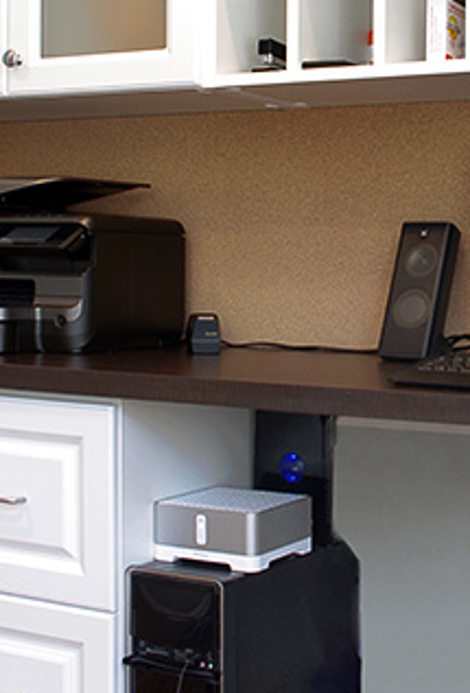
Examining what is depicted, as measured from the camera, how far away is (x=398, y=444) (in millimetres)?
2509

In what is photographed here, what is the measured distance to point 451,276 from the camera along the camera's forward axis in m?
2.37

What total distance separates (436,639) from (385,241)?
762 mm

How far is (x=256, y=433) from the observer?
261 centimetres

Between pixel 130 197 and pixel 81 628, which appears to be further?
pixel 130 197

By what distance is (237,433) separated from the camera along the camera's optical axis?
255 cm

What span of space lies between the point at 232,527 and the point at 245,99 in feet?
2.68

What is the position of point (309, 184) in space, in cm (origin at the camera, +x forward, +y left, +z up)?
(259, -15, 33)

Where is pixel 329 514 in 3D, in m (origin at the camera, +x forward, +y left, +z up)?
(2.59, -0.19, -0.33)

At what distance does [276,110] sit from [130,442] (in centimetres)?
82

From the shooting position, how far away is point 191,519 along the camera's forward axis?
2.22m

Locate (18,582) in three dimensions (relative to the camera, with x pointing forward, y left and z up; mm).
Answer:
(2274, 360, -391)

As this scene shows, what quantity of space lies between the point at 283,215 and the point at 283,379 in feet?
2.21

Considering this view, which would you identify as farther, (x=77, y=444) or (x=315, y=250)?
(x=315, y=250)

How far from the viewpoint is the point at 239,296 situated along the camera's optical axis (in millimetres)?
2689

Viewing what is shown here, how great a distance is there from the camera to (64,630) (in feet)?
7.30

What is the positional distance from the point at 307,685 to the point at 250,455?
0.46m

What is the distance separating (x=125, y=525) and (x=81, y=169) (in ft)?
3.32

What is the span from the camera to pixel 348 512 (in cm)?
258

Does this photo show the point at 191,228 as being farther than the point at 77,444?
Yes

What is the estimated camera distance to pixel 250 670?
219 centimetres
